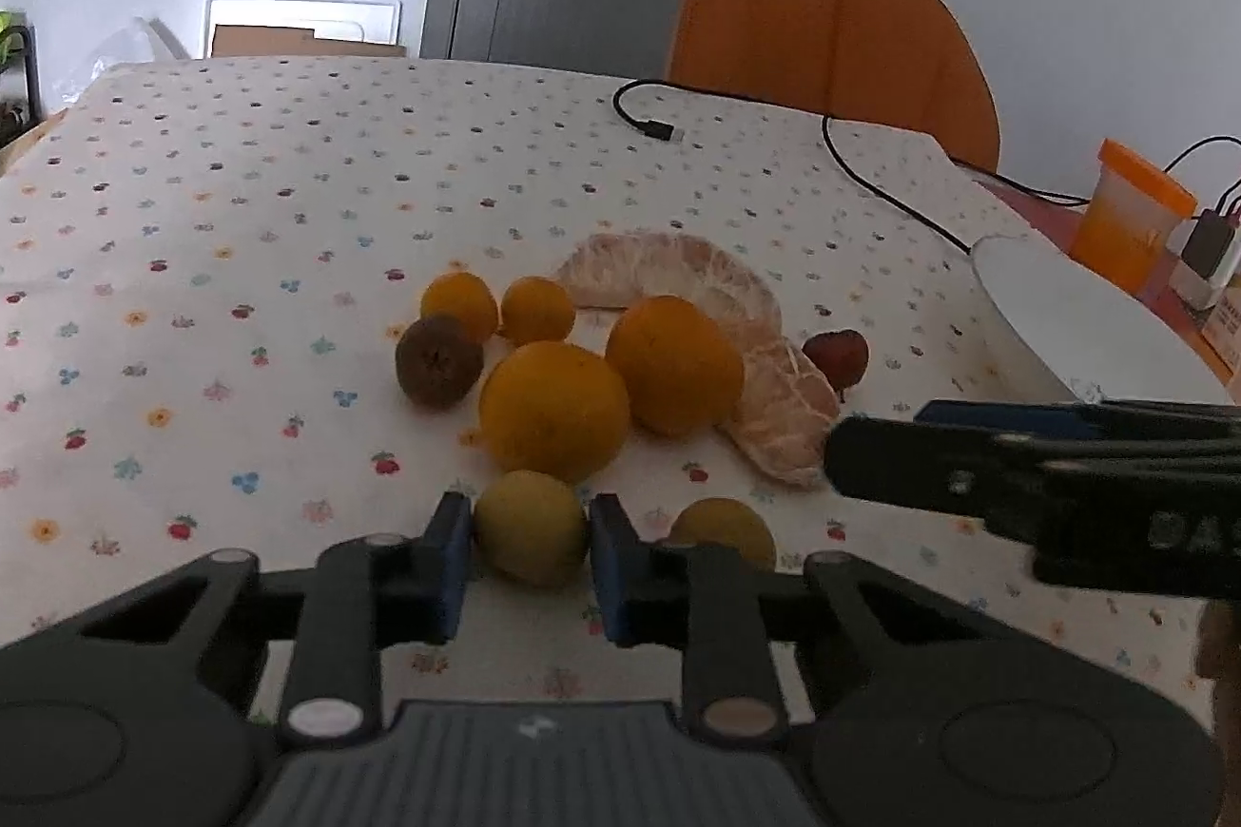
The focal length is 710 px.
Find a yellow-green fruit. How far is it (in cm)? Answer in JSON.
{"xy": [528, 527], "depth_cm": 14.9}
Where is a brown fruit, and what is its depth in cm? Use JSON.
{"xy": [439, 361], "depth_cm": 19.8}
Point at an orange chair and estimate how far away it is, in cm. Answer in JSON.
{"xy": [825, 31], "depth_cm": 73.8}
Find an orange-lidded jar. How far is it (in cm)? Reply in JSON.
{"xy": [1126, 211], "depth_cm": 41.9}
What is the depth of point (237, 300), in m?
0.229
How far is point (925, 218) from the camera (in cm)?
42.5
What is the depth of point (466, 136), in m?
0.375
